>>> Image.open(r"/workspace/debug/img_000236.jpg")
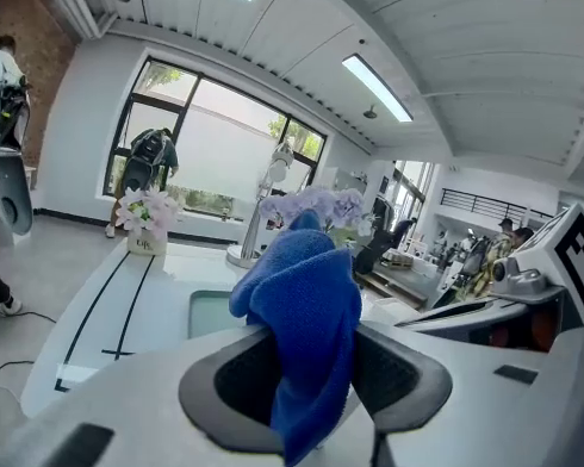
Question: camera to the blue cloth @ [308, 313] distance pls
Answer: about 8.5 cm

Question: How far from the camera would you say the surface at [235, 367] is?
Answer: about 6.4 cm

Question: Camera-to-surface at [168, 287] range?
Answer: about 37.9 cm

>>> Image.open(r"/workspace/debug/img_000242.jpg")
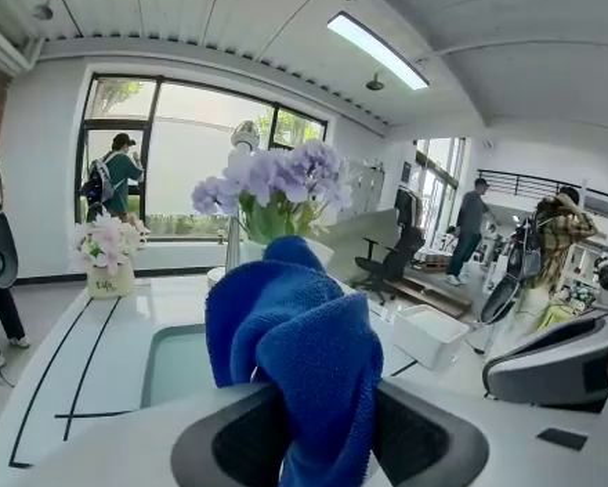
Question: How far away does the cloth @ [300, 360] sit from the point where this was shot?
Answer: about 6.9 cm

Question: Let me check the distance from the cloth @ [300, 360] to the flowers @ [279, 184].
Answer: about 14.9 cm

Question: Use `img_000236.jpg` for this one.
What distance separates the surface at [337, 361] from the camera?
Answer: about 7.9 cm

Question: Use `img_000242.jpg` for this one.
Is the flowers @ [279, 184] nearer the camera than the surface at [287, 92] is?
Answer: yes

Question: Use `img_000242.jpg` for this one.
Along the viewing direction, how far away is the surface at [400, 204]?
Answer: about 396.9 cm

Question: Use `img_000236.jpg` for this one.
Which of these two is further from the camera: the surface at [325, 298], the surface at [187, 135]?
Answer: the surface at [187, 135]

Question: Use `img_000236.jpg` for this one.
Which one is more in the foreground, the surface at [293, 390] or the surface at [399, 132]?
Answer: the surface at [293, 390]

